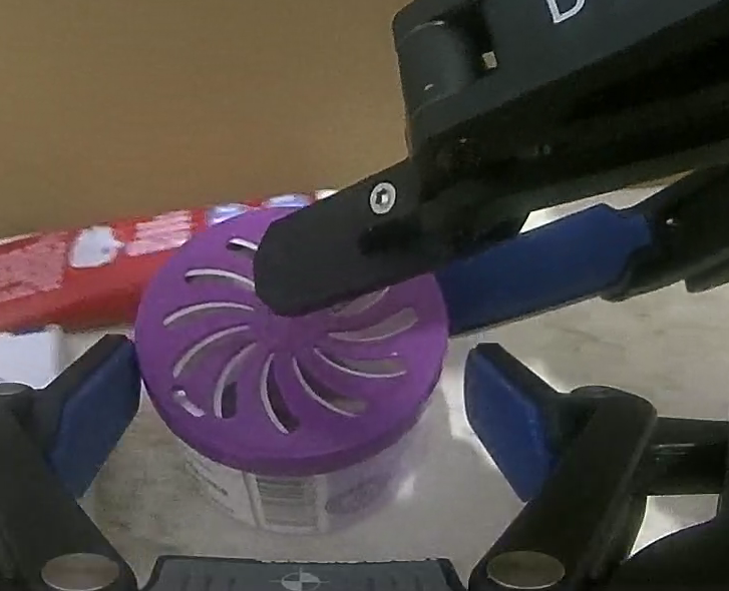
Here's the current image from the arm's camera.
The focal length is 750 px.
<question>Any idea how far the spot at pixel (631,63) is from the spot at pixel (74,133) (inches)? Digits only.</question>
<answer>7.1</answer>
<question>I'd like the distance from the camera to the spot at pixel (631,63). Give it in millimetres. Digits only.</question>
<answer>75</answer>
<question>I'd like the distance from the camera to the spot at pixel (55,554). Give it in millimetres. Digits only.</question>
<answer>68</answer>
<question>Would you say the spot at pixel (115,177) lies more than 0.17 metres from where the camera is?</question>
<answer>yes</answer>
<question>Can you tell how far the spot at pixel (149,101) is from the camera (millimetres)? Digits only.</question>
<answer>206</answer>
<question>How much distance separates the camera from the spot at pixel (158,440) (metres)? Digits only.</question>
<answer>0.207</answer>
